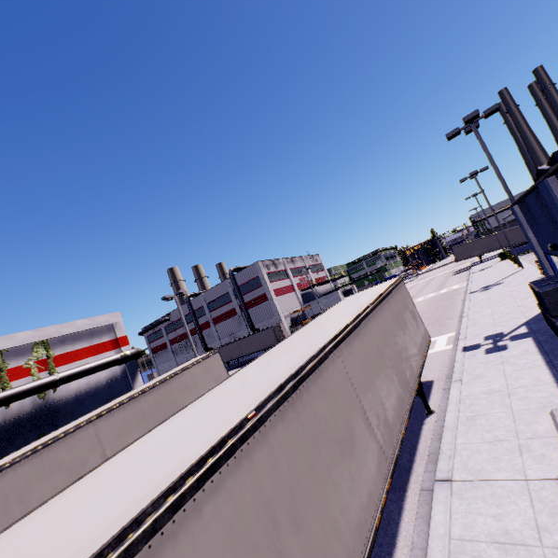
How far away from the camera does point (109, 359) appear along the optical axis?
2617cm

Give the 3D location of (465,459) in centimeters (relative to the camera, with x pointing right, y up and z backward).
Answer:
(401, -391, -640)

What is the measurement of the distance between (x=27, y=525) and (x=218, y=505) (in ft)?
7.90

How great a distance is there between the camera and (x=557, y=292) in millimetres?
9244

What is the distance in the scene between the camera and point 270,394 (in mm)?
4175

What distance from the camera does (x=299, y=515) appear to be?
12.2ft

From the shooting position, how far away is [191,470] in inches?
118

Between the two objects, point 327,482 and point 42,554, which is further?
point 327,482

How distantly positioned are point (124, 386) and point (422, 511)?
28113mm

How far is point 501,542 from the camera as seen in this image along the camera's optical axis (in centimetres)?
453

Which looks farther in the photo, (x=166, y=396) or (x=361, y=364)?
(x=166, y=396)

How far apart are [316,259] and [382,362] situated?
63.9m

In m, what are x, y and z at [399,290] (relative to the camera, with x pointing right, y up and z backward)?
(4.63, -0.48, -11.38)

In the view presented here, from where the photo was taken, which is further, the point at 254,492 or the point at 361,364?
the point at 361,364

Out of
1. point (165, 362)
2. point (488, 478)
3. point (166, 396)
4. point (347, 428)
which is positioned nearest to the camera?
point (347, 428)

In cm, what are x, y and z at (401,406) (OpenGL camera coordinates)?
(303, -317, -736)

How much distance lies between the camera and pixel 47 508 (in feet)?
12.4

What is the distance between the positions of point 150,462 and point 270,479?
4.89ft

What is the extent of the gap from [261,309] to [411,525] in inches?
1884

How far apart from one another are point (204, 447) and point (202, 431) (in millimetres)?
629

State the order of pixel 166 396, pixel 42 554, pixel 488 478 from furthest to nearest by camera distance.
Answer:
pixel 166 396 → pixel 488 478 → pixel 42 554

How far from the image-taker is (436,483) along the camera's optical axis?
19.8 ft

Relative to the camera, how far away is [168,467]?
330cm
